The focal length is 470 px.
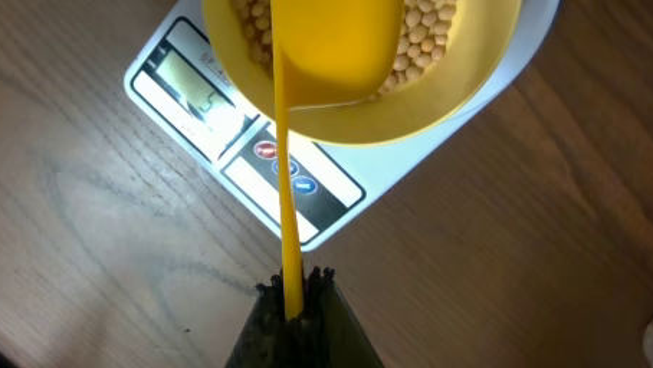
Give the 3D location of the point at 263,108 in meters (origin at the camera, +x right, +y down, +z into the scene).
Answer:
(-0.026, -0.032, 0.192)

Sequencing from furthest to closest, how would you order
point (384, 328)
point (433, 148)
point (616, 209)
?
point (384, 328)
point (616, 209)
point (433, 148)

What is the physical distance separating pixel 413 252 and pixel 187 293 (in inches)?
6.10

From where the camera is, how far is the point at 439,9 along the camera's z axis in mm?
207

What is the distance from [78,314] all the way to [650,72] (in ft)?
1.286

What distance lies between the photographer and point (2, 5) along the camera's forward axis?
26.0cm

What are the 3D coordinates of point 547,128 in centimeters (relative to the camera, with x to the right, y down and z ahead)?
(12.1, -3.1, 26.7)

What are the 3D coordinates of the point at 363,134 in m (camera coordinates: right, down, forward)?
(0.015, -0.021, 0.195)

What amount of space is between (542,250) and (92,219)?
0.944 ft

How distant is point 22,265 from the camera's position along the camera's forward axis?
12.72 inches

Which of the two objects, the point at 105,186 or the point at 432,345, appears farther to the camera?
the point at 432,345

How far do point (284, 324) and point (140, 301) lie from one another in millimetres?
282

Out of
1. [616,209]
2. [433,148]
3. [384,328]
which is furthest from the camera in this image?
[384,328]

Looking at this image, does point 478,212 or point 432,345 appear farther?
point 432,345

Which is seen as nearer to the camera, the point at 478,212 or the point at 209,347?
the point at 478,212

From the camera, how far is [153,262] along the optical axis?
12.38 inches

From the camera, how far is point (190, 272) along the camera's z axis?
31.5 cm

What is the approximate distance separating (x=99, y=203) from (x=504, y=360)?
28.5cm

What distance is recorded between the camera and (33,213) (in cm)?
30.8

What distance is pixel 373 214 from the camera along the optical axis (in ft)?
0.956

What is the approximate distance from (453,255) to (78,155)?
0.247 meters

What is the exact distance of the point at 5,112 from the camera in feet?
0.931

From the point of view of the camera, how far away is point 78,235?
0.311 m
